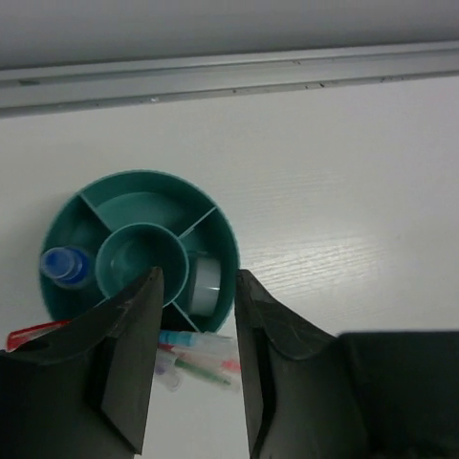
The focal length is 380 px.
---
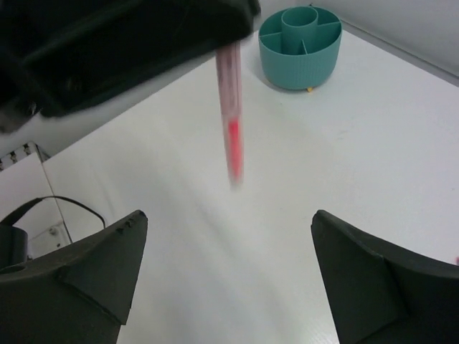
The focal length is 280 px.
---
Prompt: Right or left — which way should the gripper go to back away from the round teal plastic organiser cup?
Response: left

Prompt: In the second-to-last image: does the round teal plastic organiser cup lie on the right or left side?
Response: left

